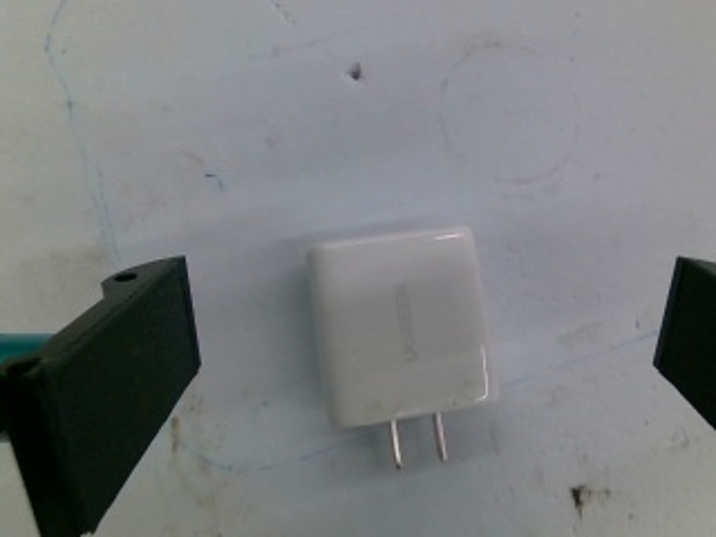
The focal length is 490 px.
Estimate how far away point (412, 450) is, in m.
0.150
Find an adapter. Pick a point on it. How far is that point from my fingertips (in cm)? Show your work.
Where the fingertips would meet: pixel (424, 300), depth ≈ 11.4 cm
Adapter: pixel (394, 283), depth ≈ 12.9 cm
Ahead = object depth - fingertip depth = 12.9 - 11.4 = 1.5 cm
Right of the fingertips ≈ -0.6 cm
Down from the fingertips ≈ -0.4 cm
Total distance = √(ahead² + right² + down²) = √(1.5² + (-0.6)² + (-0.4)²) = 1.7 cm
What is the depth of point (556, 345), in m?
0.158
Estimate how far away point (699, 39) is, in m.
0.177
